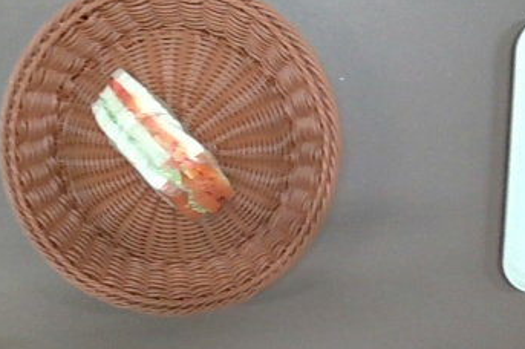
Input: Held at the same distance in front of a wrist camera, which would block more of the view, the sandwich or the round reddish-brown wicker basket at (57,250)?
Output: the round reddish-brown wicker basket
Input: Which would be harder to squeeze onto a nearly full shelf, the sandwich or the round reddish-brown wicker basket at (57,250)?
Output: the round reddish-brown wicker basket
